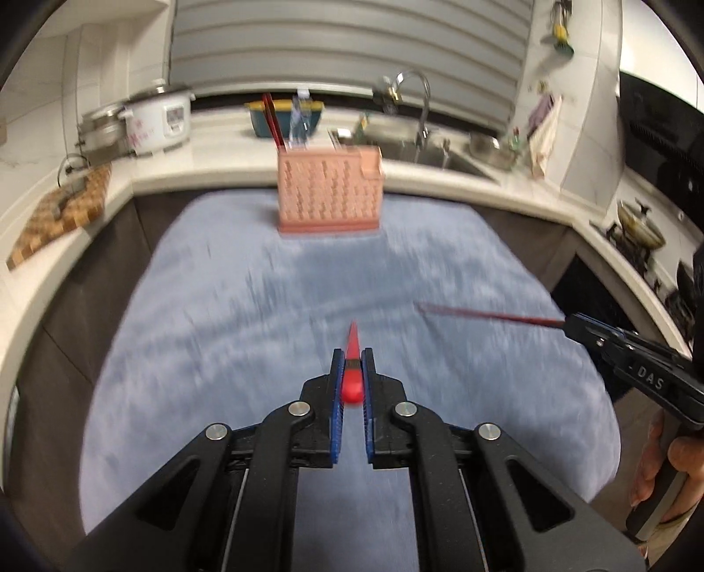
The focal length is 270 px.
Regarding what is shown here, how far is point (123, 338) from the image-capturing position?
249mm

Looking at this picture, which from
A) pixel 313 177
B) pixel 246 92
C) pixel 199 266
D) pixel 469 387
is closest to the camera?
pixel 469 387

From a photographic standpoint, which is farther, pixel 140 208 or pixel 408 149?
pixel 408 149

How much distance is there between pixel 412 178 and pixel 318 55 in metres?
0.754

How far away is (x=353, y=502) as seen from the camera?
0.570 ft

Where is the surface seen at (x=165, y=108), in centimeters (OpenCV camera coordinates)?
(-56.9, -54.0, 53.9)

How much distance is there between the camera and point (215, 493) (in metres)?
0.040

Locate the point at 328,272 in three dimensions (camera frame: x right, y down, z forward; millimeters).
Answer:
(-34, -19, 386)

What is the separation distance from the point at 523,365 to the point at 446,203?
1.682 feet

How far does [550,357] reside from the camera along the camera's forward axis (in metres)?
0.307

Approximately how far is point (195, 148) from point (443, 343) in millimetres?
857

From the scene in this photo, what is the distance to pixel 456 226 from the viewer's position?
0.557m

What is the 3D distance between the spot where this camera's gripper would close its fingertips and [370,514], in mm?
161

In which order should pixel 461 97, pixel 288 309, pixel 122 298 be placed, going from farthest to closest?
1. pixel 461 97
2. pixel 122 298
3. pixel 288 309

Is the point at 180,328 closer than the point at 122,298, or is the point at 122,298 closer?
the point at 180,328

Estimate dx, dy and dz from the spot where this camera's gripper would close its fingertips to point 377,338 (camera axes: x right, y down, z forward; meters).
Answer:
(0.029, 0.026, 0.177)

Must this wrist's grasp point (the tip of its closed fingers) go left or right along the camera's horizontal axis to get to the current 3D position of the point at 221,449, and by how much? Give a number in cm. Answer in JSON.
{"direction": "left", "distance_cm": 3.0}

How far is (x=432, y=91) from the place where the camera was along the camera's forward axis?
0.975m

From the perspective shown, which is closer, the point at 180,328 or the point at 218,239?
the point at 180,328

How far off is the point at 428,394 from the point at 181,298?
32.7 cm

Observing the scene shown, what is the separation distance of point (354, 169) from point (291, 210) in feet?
0.405

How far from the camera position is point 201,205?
0.508 metres

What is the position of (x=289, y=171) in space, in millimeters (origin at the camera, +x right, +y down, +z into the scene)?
(-98, -177, 386)

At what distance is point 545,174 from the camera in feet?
3.072

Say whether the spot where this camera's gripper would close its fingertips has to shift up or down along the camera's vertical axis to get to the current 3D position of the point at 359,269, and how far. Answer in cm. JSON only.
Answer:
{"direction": "up", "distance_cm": 5.8}

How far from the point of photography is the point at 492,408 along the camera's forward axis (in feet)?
0.819

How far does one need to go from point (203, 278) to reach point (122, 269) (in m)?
0.393
